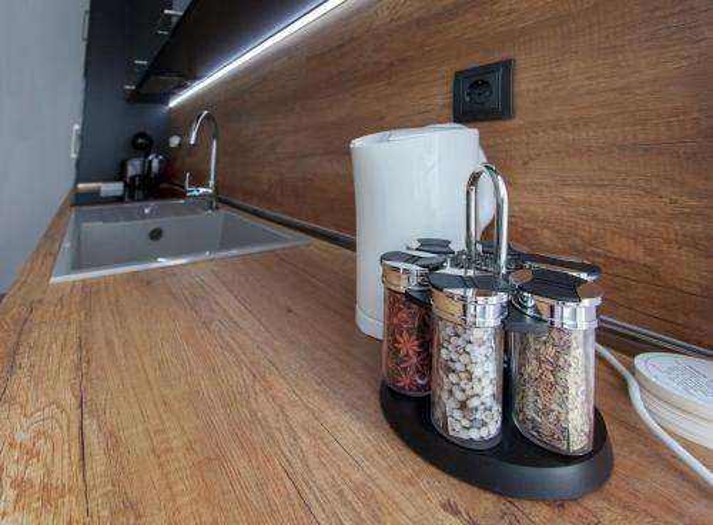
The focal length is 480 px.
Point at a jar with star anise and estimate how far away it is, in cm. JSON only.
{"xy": [407, 320], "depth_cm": 35.0}
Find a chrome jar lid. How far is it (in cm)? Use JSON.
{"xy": [556, 298], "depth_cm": 26.5}
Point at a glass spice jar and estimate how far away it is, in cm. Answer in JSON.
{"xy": [555, 361], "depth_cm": 27.9}
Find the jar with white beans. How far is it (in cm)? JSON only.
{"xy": [468, 357], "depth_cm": 28.6}
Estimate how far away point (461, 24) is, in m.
0.588
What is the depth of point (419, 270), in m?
0.325
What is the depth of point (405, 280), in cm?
33.2
